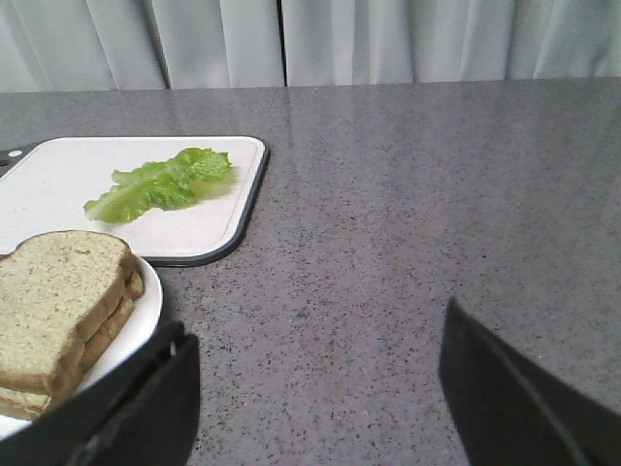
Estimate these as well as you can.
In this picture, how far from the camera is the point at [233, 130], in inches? The point at [233, 130] sits about 25.5 in away.
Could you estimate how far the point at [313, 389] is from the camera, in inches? I'd estimate 12.6 in.
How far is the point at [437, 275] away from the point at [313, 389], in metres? The distance is about 0.147 m.
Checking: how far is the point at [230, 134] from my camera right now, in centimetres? That's 63.8 cm.
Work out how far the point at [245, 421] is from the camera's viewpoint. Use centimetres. 30.3 cm from the camera.
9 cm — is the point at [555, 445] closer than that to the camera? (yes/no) yes
